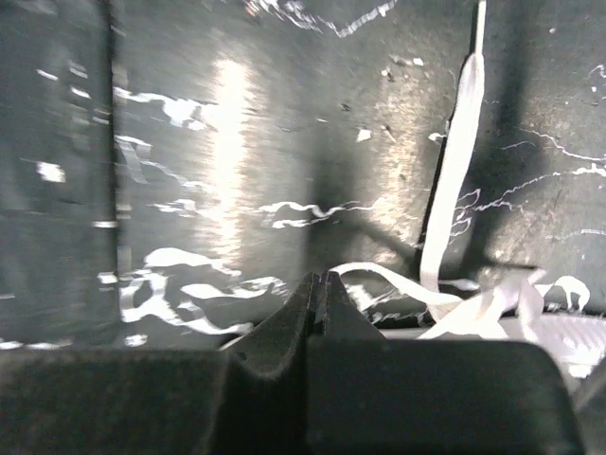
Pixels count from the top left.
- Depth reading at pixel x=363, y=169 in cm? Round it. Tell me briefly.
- Estimated at 17 cm.
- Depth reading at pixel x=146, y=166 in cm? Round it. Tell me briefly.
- Estimated at 17 cm.
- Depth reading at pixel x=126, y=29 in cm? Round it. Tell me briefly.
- Estimated at 16 cm.
